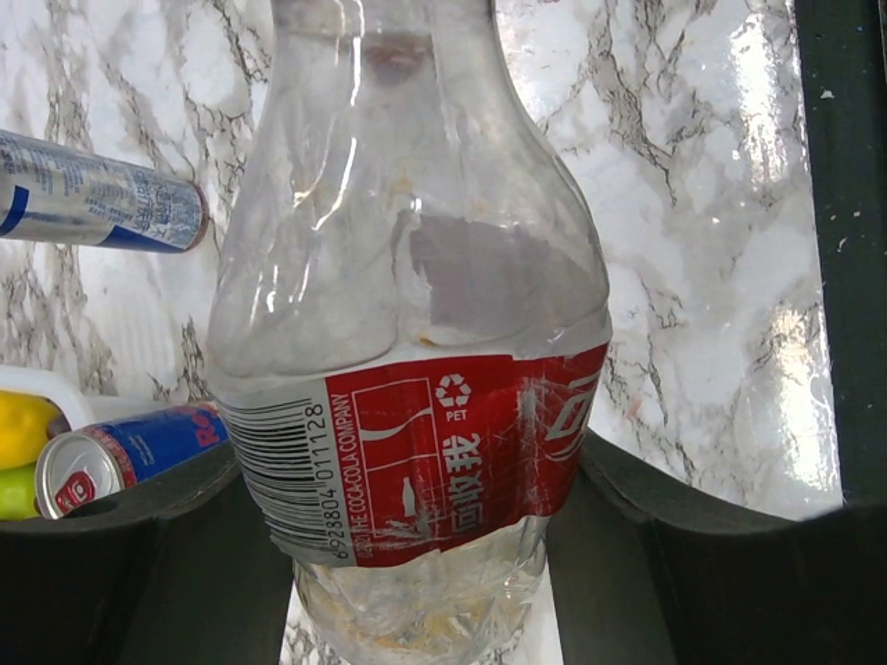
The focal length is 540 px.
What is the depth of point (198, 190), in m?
0.366
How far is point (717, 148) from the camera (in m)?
0.265
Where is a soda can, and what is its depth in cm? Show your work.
Position in the image: (63, 194)
Endpoints: (98, 245), (106, 158)
Apparent size = sqrt((106 - 98)^2 + (245 - 158)^2) = 87 px
True size ≈ 4.8 cm
Distance from the camera = focal length * true size / apparent size = 540 * 4.8 / 87 = 29.8 cm
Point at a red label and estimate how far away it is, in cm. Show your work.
Position in the image: (458, 446)
Endpoints: (339, 474), (583, 433)
Apparent size = sqrt((583 - 339)^2 + (474 - 433)^2) = 247 px
True size ≈ 3.7 cm
Distance from the camera = focal length * true size / apparent size = 540 * 3.7 / 247 = 8.1 cm
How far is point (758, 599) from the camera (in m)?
0.047
